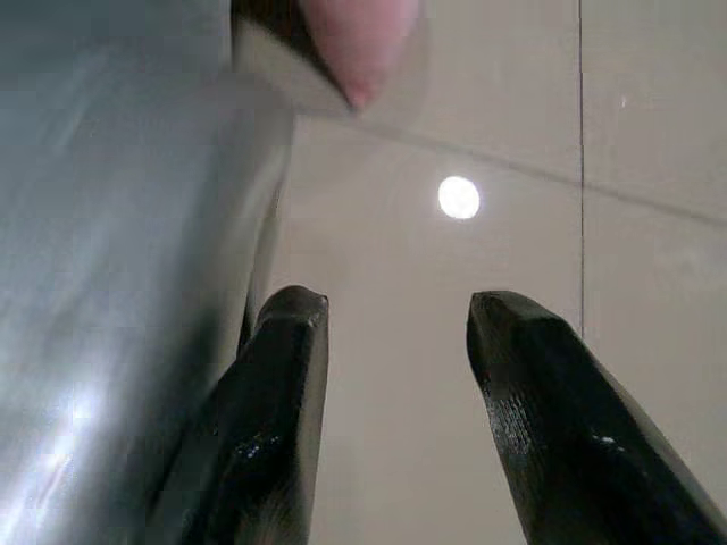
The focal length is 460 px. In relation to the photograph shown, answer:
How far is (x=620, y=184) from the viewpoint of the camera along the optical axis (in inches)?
27.92

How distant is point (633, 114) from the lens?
0.761 m

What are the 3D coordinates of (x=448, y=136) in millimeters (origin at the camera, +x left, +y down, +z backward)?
(-118, -180, -628)

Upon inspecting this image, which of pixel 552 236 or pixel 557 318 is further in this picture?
pixel 552 236

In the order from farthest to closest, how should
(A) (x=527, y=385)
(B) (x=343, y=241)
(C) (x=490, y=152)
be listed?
(C) (x=490, y=152) → (B) (x=343, y=241) → (A) (x=527, y=385)

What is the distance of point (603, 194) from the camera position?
0.692 m

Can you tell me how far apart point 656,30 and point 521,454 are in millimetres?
1006

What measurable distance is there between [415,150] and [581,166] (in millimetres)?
276

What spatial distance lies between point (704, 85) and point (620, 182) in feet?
0.974

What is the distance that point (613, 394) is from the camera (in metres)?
0.062

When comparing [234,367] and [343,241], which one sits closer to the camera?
[234,367]

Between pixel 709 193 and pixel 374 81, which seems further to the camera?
pixel 709 193

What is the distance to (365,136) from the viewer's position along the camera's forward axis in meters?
0.586

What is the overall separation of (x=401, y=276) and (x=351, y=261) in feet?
0.203

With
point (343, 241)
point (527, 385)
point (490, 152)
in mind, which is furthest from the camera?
point (490, 152)

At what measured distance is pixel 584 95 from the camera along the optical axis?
2.437ft

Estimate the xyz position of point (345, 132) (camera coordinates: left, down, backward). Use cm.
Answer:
(1.9, -17.2, -58.0)

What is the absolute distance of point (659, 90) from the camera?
2.586 feet

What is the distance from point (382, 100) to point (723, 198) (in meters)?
0.600

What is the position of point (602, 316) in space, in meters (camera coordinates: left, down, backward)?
(-0.325, 0.063, -0.621)

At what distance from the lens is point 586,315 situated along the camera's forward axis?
2.016 feet

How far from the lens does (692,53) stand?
82.5 centimetres
